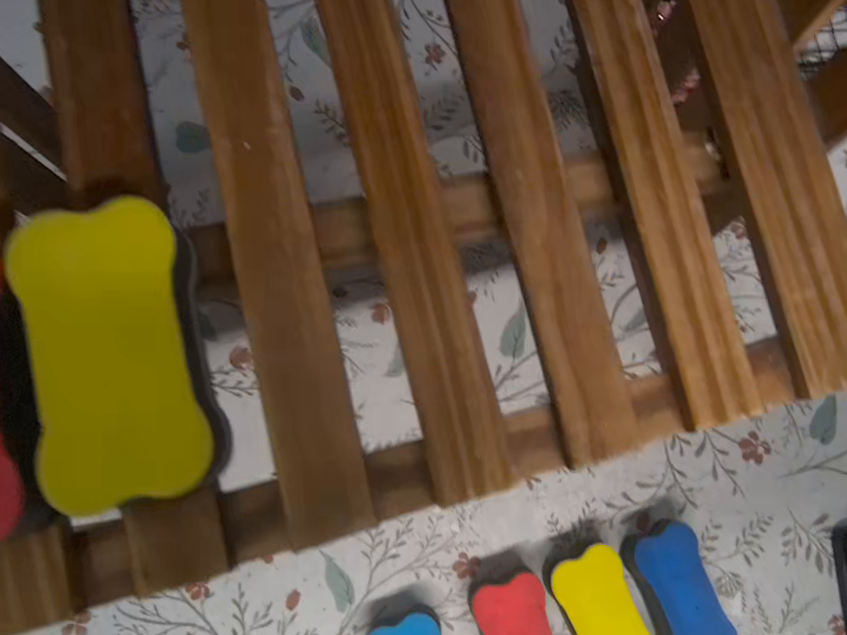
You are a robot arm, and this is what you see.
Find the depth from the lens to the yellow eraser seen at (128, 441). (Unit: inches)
The yellow eraser seen at (128, 441) sits about 5.3 in away.
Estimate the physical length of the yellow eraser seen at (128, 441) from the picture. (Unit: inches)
Roughly 2.6 in.
